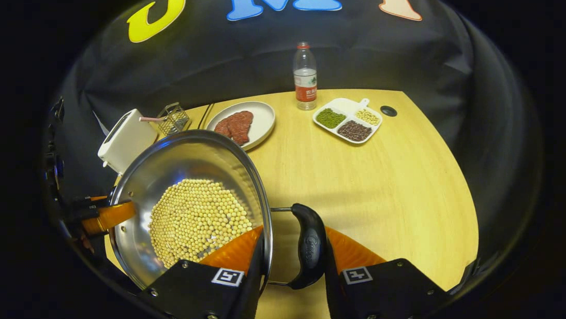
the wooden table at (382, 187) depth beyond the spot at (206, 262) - 7.9 inches.
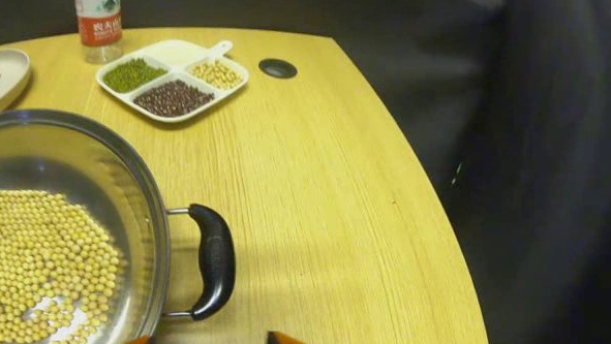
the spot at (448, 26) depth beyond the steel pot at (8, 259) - 14.7 inches.
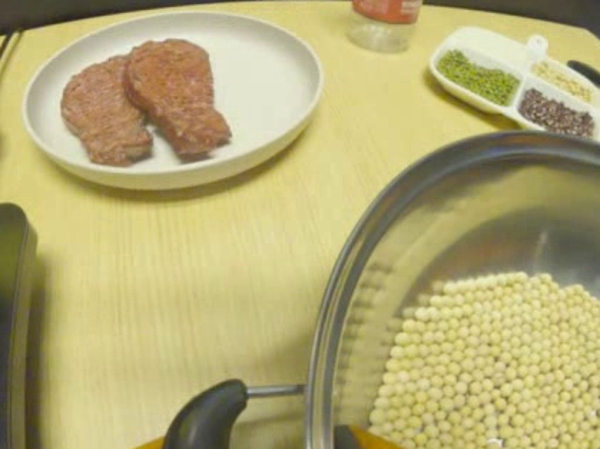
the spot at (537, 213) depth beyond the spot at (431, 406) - 1.2 inches.
